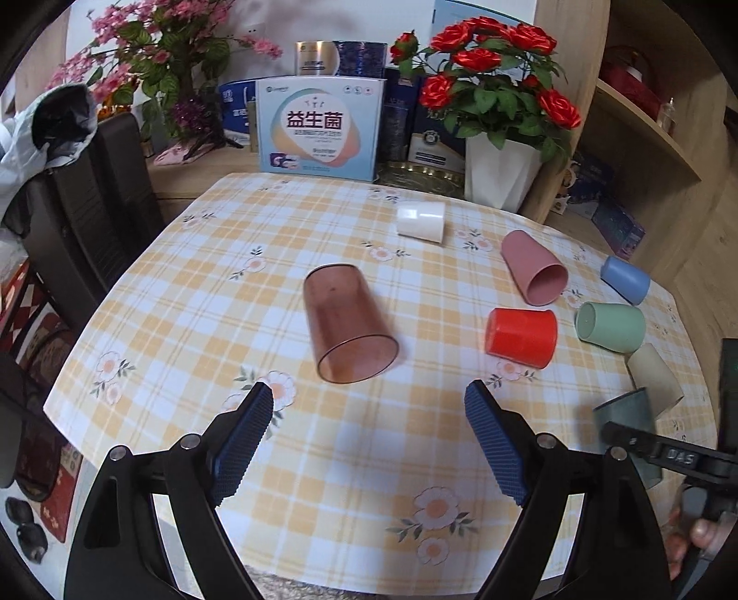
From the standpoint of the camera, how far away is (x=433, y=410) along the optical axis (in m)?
0.241

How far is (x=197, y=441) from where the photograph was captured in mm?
66

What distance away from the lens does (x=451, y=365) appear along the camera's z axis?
27.5 cm

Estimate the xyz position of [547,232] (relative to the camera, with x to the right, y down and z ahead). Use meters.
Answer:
(0.363, -0.149, 0.475)

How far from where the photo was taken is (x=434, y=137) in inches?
25.28

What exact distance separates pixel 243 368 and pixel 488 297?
30.0 cm

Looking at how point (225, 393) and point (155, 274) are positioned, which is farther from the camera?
point (155, 274)

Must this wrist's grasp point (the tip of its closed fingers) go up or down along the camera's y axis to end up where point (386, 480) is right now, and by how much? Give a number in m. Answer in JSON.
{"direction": "down", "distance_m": 0.104}

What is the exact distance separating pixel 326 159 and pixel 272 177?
0.415ft

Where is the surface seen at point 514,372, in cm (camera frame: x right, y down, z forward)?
(16.0, 7.2, 27.4)

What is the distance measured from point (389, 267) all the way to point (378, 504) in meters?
0.273

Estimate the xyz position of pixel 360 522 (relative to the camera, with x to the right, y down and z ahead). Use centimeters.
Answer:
(-0.5, 16.5, 17.1)

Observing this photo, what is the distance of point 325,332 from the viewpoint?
216 millimetres

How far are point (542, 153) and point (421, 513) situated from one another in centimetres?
48.9

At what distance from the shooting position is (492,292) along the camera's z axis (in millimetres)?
353

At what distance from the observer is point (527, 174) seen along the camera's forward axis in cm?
42.9

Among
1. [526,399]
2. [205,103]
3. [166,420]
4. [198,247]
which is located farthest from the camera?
[205,103]

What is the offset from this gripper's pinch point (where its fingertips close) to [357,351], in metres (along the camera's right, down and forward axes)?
(-0.008, 0.003, 0.109)

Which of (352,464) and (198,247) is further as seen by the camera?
(198,247)

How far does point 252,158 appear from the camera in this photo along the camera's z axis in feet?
2.197

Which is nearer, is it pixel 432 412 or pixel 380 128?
pixel 432 412

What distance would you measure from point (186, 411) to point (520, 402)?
1.070ft

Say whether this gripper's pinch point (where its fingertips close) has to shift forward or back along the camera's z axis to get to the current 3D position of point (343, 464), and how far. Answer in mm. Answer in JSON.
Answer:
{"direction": "forward", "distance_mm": 73}

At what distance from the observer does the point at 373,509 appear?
18.0 cm

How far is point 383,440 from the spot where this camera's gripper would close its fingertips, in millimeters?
119

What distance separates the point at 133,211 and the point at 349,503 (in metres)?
0.727

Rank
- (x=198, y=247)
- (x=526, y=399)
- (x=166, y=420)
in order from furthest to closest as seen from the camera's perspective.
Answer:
(x=198, y=247) → (x=526, y=399) → (x=166, y=420)
